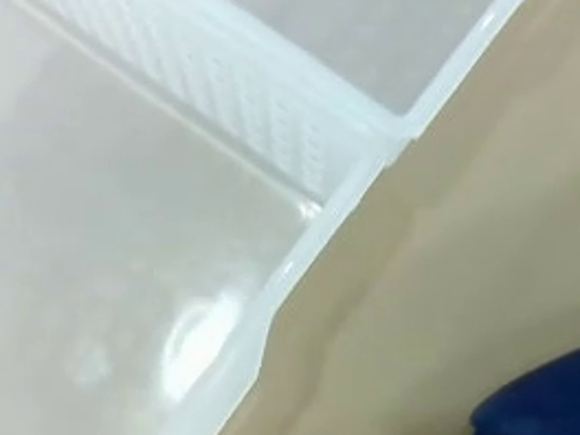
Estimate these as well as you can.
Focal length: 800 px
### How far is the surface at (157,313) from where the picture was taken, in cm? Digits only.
28.0

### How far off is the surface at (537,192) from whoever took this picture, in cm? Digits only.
28.2

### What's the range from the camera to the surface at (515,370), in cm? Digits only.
26.8

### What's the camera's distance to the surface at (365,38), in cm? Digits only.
29.6

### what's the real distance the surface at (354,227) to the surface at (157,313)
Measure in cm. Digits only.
7.7

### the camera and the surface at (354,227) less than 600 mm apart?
yes

